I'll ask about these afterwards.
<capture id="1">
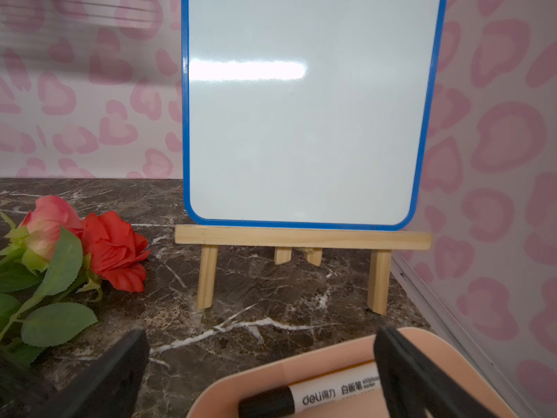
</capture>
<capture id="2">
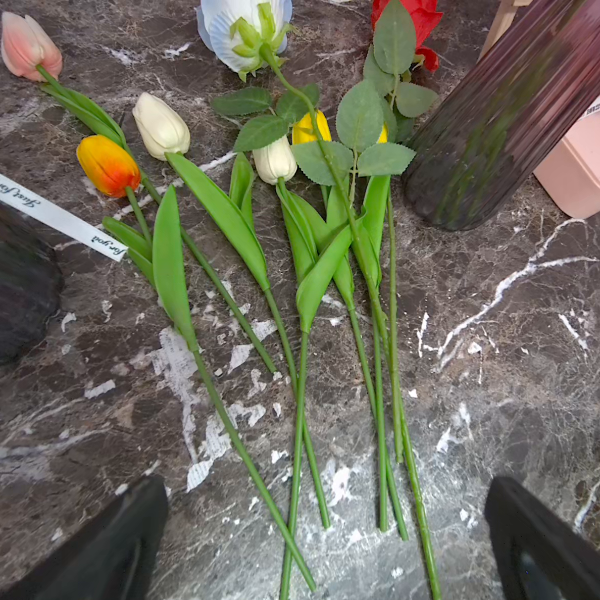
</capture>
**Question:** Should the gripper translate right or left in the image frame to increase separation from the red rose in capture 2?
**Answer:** left

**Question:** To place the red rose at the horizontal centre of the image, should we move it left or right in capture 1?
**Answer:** right

